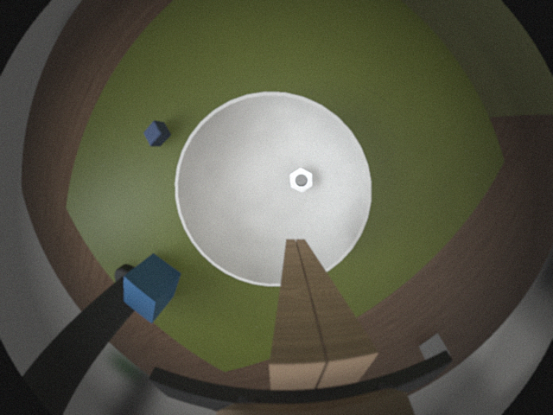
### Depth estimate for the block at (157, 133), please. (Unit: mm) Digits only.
167

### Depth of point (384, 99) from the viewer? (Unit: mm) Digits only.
155

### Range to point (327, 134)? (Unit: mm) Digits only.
146

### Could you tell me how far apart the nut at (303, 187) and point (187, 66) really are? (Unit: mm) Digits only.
196

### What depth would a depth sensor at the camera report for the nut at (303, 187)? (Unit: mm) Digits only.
174

